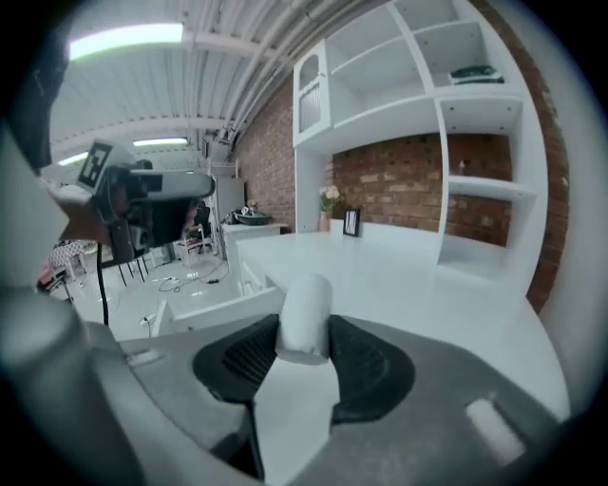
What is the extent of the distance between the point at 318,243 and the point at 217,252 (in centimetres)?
294.3

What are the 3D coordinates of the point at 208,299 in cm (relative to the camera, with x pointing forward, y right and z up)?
(139.7, -110.1, -65.9)

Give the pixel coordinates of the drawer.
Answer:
(214, 307)

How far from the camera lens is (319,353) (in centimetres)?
8.7

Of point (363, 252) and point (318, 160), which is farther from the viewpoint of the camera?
point (318, 160)

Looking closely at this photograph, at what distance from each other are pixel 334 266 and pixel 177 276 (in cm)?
256.4

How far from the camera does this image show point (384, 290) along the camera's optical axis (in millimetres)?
268

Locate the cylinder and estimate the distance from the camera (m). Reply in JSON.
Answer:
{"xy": [305, 312], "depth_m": 0.103}

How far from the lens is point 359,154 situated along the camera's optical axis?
2.600 ft

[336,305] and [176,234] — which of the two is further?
[336,305]

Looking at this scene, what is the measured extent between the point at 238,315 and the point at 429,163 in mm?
937

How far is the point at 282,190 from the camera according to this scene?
1624 millimetres

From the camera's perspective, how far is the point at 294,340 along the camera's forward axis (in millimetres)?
92

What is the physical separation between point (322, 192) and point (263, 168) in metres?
1.52

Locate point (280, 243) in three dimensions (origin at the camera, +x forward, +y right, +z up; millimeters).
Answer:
(660, -115, -9)

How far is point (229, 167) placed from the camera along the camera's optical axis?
299.0cm

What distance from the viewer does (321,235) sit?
852 millimetres

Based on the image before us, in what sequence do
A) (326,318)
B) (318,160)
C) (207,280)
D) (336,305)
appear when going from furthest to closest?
(207,280) > (318,160) > (336,305) > (326,318)

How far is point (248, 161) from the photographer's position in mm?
2496
